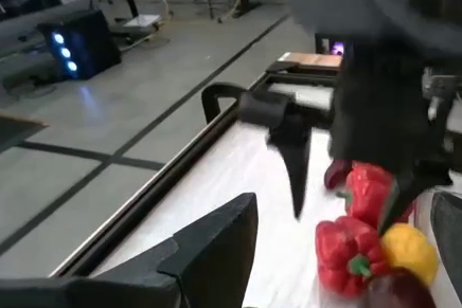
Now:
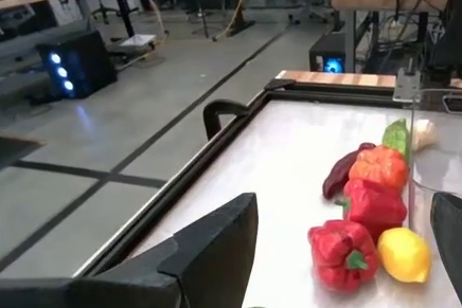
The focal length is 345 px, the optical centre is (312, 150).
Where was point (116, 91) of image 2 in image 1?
[119, 72]
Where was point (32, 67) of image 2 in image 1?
[35, 47]
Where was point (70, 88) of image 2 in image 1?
[74, 69]
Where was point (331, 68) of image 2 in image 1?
[337, 51]
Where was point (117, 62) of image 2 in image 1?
[120, 43]
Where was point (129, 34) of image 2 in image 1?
[133, 14]
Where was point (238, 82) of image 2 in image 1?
[244, 64]
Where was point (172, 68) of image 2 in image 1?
[176, 50]
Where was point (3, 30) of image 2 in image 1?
[5, 8]
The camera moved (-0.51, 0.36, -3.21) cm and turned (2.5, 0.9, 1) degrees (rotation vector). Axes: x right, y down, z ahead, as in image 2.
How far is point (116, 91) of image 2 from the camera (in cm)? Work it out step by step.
In image 1: (119, 72)
Lens distortion: small
With the camera's turn undone = (119, 72) rotated by (-2.5, -0.9, -1) degrees = (112, 90)
Shift in x = 112 - 116 = -4 px, too small to triangulate
Depth ≈ 310.6 cm
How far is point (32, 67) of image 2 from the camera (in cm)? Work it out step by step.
In image 1: (35, 47)
Lens distortion: too large to triangulate
Depth ≈ 300.4 cm
